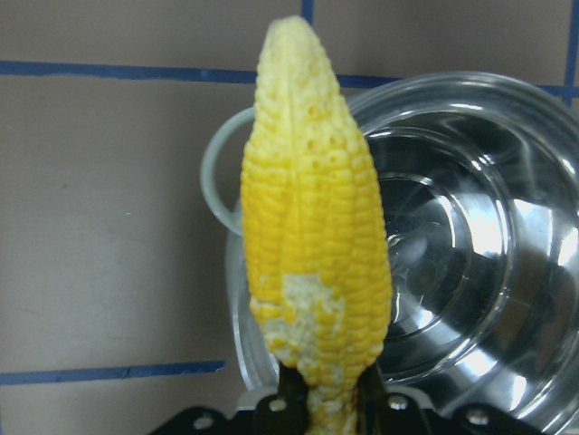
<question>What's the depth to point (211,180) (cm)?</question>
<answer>about 21.9 centimetres</answer>
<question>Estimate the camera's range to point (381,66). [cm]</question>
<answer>about 34.6 centimetres</answer>
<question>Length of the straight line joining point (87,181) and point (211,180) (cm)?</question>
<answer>about 15.7 centimetres</answer>
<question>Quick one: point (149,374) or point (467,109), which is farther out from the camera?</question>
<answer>point (149,374)</answer>
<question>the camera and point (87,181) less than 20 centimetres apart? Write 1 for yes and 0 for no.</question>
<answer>0</answer>
